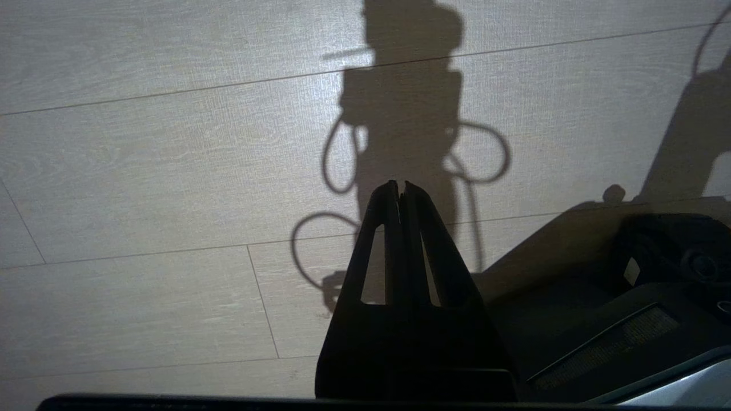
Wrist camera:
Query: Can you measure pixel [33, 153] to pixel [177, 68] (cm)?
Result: approx 22.0 centimetres
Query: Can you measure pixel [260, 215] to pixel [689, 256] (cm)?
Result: approx 43.3 centimetres
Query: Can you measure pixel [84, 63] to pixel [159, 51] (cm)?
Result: approx 8.7 centimetres
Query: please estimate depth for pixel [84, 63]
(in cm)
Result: 40.4 centimetres from the camera.
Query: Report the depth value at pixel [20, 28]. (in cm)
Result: Pixel [20, 28] sits about 39.4 centimetres away.
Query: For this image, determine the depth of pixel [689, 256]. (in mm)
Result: Somewhere near 309 millimetres.
